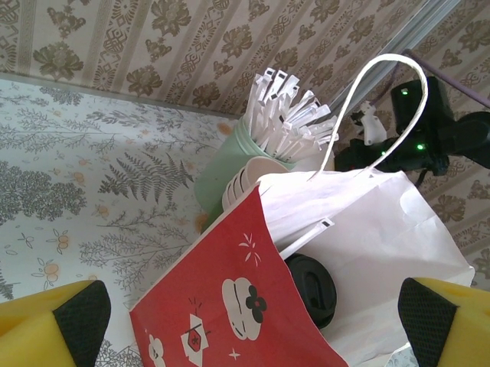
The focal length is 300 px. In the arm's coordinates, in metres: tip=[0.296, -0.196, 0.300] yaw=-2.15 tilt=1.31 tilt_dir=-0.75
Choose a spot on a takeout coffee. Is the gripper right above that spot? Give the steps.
Takeout coffee: at (310, 290)
Spot straight below the gripper: below the picture
Gap right in the picture ≈ 0.177 m
Gap up in the picture ≈ 0.113 m
Picture right, in the arm's axes = (cos(yaw), sin(yaw)) = (cos(-2.15), sin(-2.15)) = (-0.547, -0.837)
Picture up, in the arm's axes = (-sin(yaw), cos(yaw)) = (0.837, -0.547)
Move = gap right × picture right + gap up × picture up = 0.177 × (-0.547, -0.837) + 0.113 × (0.837, -0.547) = (-0.002, -0.210) m
Target = tip + move = (0.296, -0.196) + (-0.002, -0.210) = (0.294, -0.406) m
Distance to move = √((-0.002)² + (-0.210)²) = 0.210 m
Lined up (within 0.02 m)? 0.210 ≥ 0.02, so no
